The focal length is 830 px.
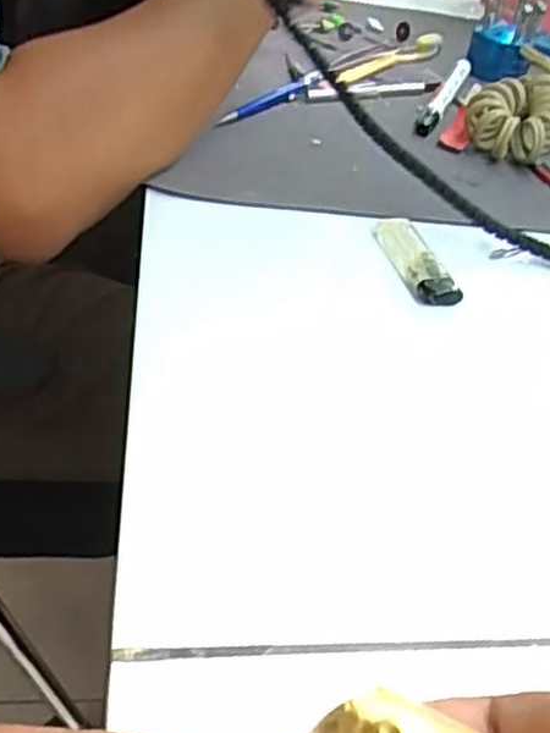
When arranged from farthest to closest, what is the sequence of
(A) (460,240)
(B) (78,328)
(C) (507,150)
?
(B) (78,328) → (C) (507,150) → (A) (460,240)

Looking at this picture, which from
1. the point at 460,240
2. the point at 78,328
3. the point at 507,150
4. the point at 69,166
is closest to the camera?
the point at 69,166

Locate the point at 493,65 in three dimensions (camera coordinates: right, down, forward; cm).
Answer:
(19.6, -27.0, 74.2)

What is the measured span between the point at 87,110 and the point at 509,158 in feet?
1.002

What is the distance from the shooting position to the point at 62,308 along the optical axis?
776mm

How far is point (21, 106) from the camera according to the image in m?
0.436

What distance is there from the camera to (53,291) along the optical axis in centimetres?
78.4

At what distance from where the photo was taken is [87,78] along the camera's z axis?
44.7 cm

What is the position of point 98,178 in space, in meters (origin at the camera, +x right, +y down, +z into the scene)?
(-0.098, -0.104, 0.474)

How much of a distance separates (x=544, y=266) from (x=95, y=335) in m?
0.419

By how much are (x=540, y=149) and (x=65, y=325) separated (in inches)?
17.11

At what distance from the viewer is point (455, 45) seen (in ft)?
2.448

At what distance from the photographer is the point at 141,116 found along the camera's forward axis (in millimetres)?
468

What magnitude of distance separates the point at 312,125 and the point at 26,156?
0.758 ft

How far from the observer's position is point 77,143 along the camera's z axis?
448 mm

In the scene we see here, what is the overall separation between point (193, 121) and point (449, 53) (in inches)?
13.63

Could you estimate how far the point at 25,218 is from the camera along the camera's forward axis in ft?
1.547

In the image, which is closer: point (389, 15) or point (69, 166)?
point (69, 166)

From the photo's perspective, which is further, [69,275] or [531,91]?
[69,275]

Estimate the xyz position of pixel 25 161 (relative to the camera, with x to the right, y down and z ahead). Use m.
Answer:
(-0.129, -0.106, 0.444)

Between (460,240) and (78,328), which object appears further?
(78,328)

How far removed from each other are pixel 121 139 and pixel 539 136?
300 millimetres

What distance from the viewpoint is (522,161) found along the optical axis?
0.591 m
